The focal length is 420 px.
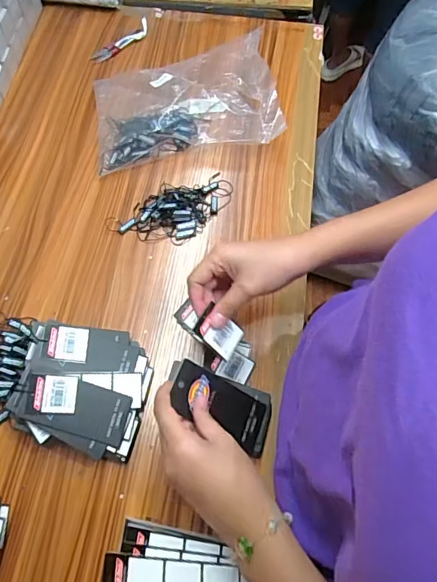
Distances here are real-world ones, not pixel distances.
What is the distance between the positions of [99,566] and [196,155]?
0.499 metres

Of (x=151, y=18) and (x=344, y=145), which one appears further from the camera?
(x=344, y=145)

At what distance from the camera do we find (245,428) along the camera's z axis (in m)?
0.468

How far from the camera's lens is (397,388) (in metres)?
0.239

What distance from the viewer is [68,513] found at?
1.536 feet

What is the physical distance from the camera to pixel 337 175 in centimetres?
107.1

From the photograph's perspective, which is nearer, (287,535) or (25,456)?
(287,535)

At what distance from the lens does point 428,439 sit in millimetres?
221

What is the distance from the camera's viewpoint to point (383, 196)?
993mm

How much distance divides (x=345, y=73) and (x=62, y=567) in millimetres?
1965

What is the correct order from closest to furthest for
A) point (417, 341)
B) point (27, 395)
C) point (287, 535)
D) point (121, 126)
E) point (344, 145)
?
1. point (417, 341)
2. point (287, 535)
3. point (27, 395)
4. point (121, 126)
5. point (344, 145)

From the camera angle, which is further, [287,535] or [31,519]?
[31,519]

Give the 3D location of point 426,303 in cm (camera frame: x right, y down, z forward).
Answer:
(10.5, 0.3, 23.9)

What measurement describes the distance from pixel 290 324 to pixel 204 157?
0.886 feet

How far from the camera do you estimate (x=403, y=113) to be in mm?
798

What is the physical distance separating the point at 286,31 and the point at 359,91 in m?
0.353

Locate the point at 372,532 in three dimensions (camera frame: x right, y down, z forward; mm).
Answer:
(67, 105, 228)

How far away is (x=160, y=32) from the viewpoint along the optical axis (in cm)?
69.2

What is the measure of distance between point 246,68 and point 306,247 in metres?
0.373

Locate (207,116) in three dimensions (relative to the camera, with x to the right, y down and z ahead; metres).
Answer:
(-0.018, -0.277, 0.628)

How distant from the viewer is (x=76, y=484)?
0.474 meters

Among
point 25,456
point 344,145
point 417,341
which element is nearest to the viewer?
point 417,341

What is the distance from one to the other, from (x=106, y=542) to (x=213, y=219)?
37.6 cm
